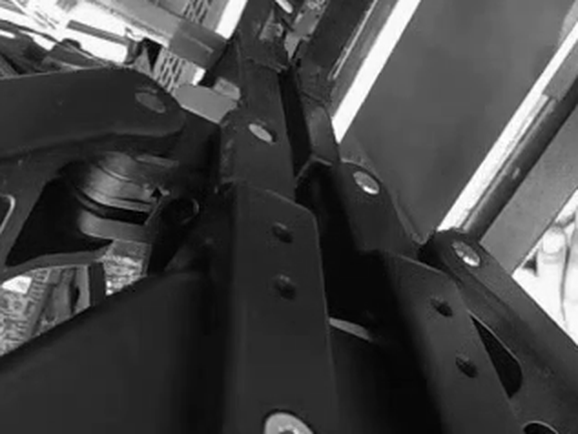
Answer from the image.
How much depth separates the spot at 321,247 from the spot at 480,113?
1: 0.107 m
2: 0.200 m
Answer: 1: 0.107 m
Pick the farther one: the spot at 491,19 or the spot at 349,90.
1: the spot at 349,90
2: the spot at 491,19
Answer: 2: the spot at 491,19
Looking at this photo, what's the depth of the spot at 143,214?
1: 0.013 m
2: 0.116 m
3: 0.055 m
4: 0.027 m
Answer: 2: 0.116 m
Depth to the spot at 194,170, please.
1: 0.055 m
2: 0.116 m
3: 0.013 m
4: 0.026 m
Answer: 2: 0.116 m
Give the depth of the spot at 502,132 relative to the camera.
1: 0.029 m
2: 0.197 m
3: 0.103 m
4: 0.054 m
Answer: 2: 0.197 m
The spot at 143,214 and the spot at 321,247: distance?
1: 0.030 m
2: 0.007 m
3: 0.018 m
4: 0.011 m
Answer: 1: 0.030 m
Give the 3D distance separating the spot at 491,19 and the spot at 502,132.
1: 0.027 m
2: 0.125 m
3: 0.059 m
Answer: 3: 0.059 m
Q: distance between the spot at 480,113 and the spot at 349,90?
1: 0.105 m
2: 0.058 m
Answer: 2: 0.058 m
